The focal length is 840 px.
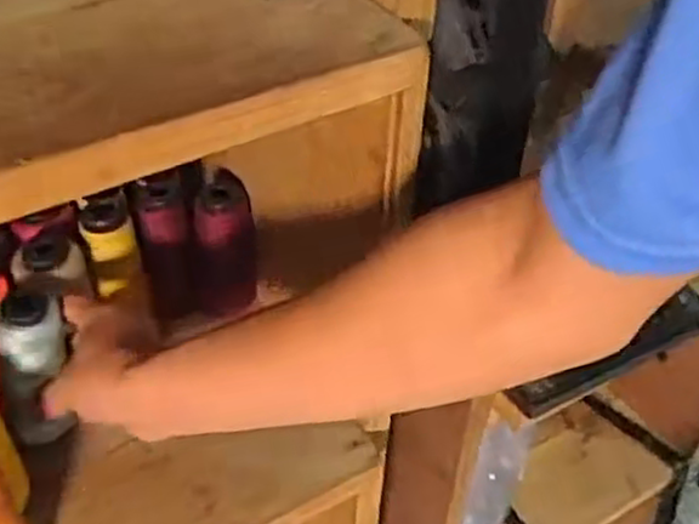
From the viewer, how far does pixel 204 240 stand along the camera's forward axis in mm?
619

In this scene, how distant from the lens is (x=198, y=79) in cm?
33.7

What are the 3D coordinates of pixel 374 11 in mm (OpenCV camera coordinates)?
(11, -118, 386)

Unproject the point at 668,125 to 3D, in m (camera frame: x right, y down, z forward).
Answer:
(0.096, -0.042, 0.253)

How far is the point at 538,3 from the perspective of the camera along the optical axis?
0.48 meters

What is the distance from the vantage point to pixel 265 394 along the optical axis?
0.40 m

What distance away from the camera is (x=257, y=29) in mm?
370

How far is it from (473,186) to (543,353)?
0.18 metres

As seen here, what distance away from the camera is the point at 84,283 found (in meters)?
0.57

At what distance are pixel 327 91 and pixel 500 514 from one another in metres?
0.68

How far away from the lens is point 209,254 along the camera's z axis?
0.62 meters

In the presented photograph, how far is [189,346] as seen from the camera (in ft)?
1.44

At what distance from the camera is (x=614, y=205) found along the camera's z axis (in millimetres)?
277

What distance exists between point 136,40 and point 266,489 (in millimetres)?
324

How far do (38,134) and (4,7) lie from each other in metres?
0.11

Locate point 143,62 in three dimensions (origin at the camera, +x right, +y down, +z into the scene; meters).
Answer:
(-0.086, -0.083, 0.341)

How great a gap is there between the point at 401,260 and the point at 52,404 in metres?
0.28

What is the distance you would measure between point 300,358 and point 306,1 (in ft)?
0.55
